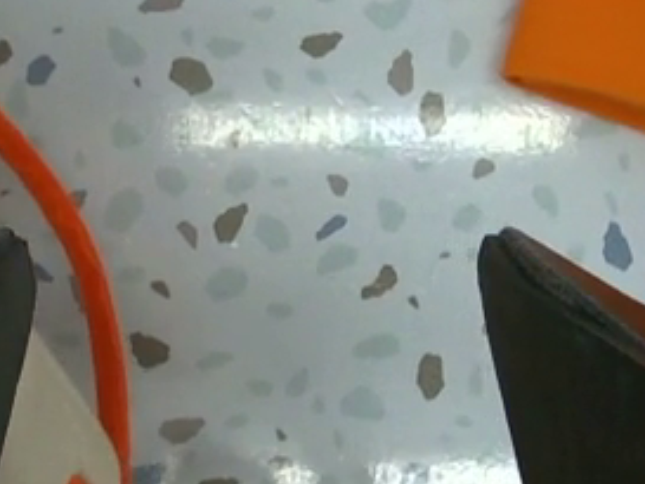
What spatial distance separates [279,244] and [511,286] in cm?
29.8

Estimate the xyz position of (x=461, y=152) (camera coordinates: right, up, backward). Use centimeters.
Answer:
(6.4, 4.2, -43.3)

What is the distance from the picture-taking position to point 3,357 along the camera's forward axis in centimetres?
13.6

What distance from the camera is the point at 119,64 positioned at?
42.5cm

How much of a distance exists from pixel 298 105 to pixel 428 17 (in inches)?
2.88

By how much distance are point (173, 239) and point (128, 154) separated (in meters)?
0.04

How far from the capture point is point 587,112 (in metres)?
0.43

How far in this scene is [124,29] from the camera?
425mm

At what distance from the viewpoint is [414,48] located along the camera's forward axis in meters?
0.43

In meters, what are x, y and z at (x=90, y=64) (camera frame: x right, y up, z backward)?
(-0.109, 0.083, -0.425)

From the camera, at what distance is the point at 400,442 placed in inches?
17.19

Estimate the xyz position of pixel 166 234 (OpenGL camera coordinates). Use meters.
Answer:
(-0.073, 0.004, -0.429)

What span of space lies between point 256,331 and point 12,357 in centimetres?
29.3

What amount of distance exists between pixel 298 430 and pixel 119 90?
0.18m

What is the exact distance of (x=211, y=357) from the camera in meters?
0.43

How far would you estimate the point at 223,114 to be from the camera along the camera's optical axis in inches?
16.85

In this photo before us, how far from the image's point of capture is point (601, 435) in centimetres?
10.4

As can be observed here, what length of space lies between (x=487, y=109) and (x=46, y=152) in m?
0.21
